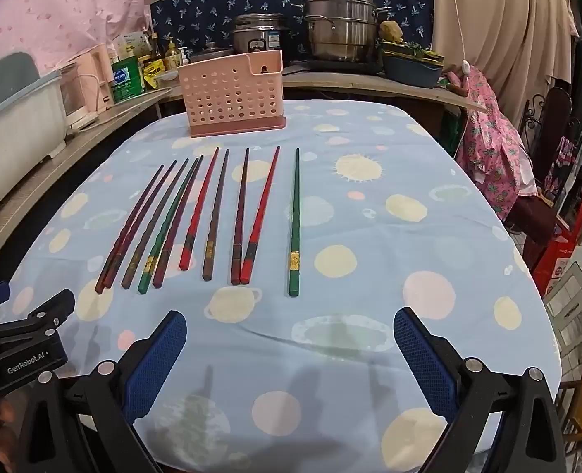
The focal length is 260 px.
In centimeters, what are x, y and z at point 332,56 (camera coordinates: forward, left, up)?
(76.2, -15.1, 65.8)

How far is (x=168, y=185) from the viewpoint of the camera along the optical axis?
31.8 centimetres

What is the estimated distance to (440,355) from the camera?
0.071 meters

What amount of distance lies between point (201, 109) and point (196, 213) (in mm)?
263

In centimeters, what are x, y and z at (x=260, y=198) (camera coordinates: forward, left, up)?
(28.1, 3.4, 4.2)

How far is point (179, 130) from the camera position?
484 millimetres

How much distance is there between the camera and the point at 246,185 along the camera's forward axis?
0.300 meters

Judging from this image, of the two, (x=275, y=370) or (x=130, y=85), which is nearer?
(x=275, y=370)

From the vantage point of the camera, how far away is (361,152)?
0.347 m

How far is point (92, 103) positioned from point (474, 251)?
38.84 inches

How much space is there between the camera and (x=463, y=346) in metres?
0.144

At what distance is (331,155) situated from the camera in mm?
344

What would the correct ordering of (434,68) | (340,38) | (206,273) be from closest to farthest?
(206,273) → (434,68) → (340,38)

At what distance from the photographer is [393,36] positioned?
0.742 meters

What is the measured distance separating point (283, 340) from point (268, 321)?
19 mm

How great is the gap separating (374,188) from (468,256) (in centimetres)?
13.1

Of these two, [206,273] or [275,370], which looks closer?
[275,370]

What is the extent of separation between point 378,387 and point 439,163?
0.331m

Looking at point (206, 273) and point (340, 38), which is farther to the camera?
point (340, 38)

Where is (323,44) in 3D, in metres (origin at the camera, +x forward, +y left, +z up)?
(0.733, -0.115, 0.699)

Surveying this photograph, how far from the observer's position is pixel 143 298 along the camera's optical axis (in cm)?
19.1

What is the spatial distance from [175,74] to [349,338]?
1.021 m

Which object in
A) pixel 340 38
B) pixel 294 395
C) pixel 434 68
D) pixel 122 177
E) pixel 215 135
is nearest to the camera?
pixel 294 395
